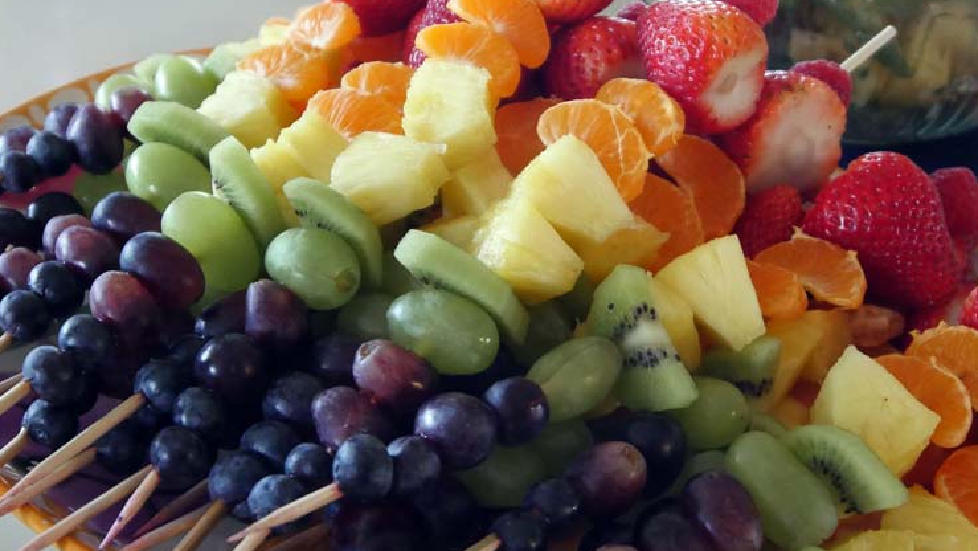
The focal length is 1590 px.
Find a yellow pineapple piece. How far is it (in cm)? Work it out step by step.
Location: (875, 409)
Edges: (829, 371), (924, 450)
Span in the image = sqrt((924 - 829)^2 + (450 - 371)^2) = 124 px
Actual span: about 3.4 cm
Distance from the camera = focal length * actual span / span in the image = 1590 * 3.4 / 124 = 43.6 cm
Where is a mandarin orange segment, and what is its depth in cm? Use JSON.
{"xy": [976, 367], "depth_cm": 47.0}
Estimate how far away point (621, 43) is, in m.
0.504
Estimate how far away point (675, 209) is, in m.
0.487
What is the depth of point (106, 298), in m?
0.420
